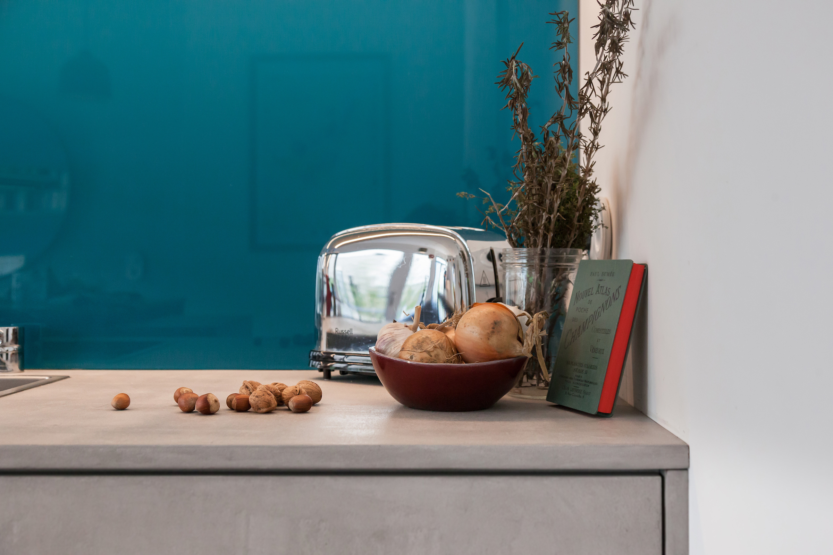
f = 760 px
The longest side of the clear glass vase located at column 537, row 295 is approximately 18.1 centimeters.
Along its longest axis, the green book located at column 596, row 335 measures 16.9 centimeters.
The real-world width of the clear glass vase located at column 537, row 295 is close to 7.7 centimeters.
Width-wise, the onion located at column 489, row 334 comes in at 7.5 centimeters.
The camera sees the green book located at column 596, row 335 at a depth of 84.1 centimeters.
